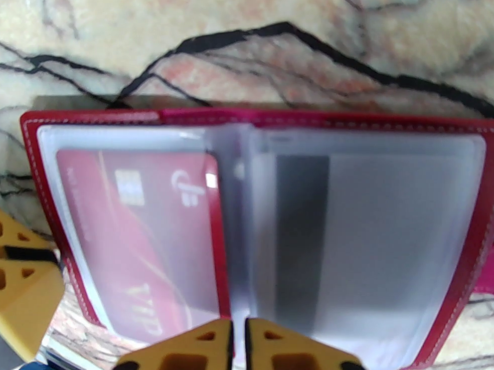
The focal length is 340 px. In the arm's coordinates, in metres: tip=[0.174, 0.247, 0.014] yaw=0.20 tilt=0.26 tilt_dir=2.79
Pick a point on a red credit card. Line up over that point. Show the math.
Red credit card: at (145, 211)
Spot straight below the gripper: (253, 293)
Offset right in the picture: about -0.032 m
Offset up in the picture: about 0.026 m
Picture right, in the arm's axes = (cos(yaw), sin(yaw)) = (cos(0.20), sin(0.20)) = (0.980, 0.199)
Picture up, in the arm's axes = (-sin(yaw), cos(yaw)) = (-0.199, 0.980)
Move = offset right * picture right + offset up * picture up = -0.032 * (0.980, 0.199) + 0.026 * (-0.199, 0.980) = (-0.037, 0.019) m
Target = tip + move = (0.174, 0.247) + (-0.037, 0.019) = (0.137, 0.266) m
Distance to move = sqrt((-0.037)^2 + 0.019^2) = 0.042 m
Lined up before the move (within 0.02 m)? 0.042 >= 0.02, so no
